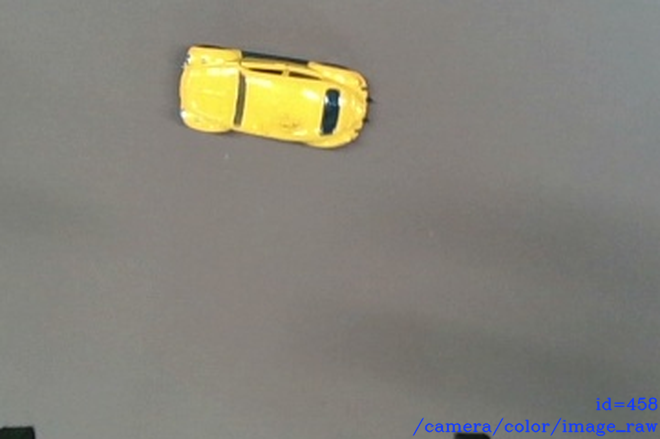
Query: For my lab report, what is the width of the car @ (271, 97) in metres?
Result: 0.045 meters
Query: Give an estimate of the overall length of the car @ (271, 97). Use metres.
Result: 0.106 meters
